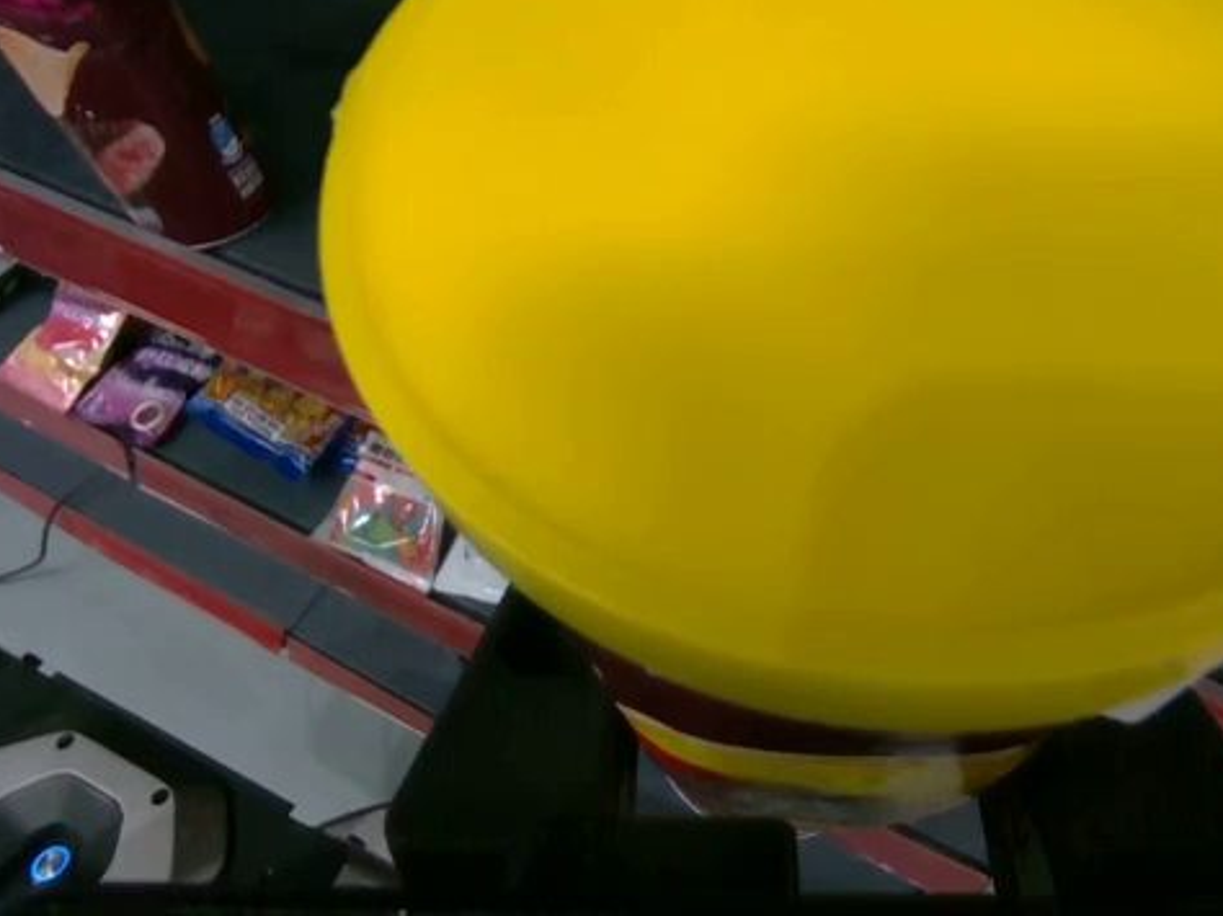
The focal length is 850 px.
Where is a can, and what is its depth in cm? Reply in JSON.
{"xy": [99, 47], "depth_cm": 30.2}
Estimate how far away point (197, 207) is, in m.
0.364
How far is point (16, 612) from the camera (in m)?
1.263
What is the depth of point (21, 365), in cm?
87.4
